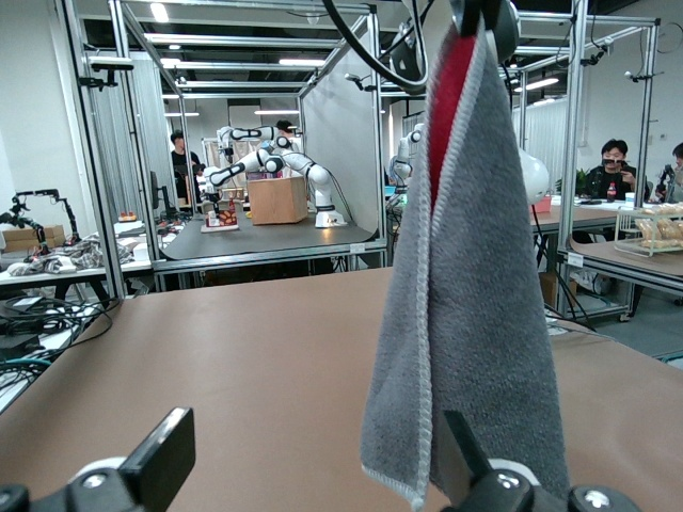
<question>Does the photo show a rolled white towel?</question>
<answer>no</answer>
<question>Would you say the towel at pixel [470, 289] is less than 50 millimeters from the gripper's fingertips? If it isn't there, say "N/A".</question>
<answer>no</answer>
